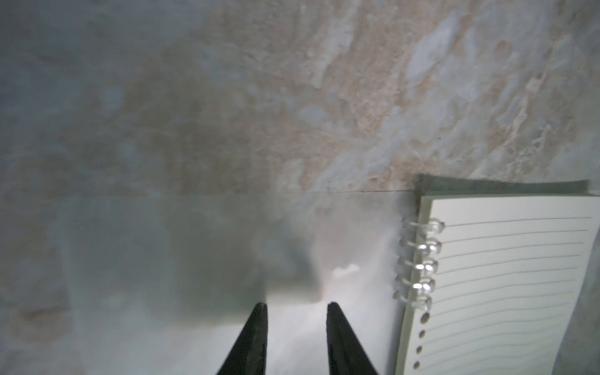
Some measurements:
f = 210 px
The surface at (199, 113) appears at a camera distance of 8.3 centimetres.
The surface at (137, 163) sits 8.2 centimetres from the camera.
Measured from the camera, the surface at (362, 159) is 10.0 centimetres away.
